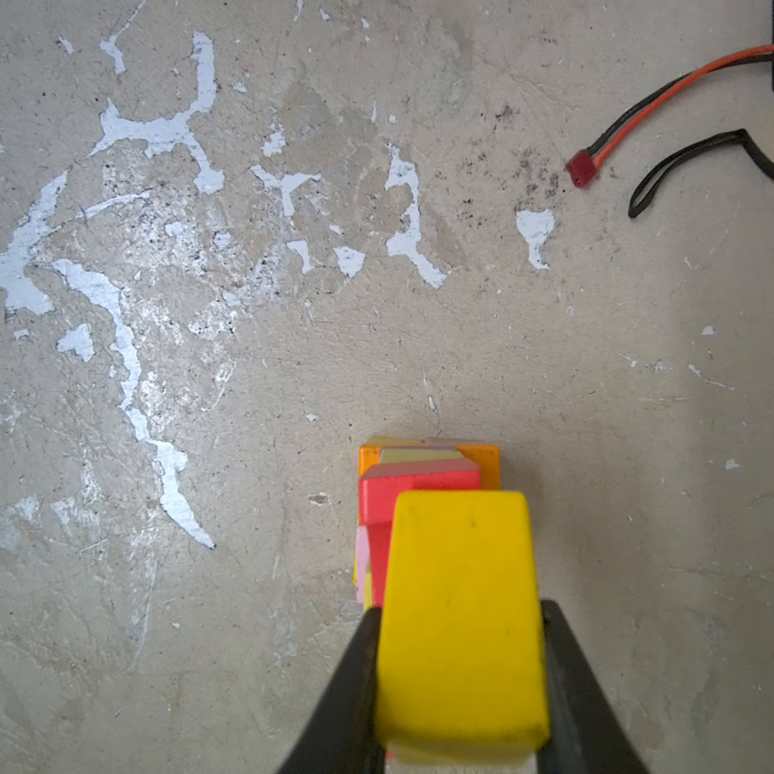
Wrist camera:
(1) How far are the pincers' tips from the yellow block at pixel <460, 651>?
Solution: 0.018 meters
